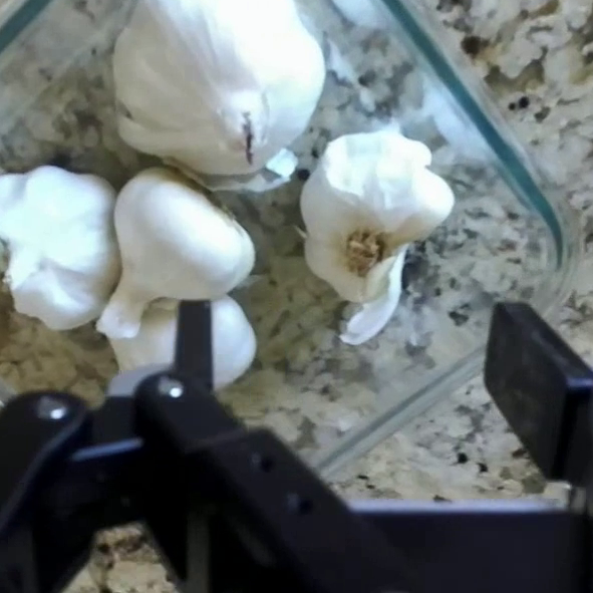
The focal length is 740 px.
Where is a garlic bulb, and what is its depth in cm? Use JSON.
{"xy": [219, 57], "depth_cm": 20.0}
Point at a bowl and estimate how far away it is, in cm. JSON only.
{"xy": [9, 112], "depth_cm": 24.8}
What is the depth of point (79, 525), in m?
0.116
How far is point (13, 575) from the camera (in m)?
0.094
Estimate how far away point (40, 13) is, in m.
0.236
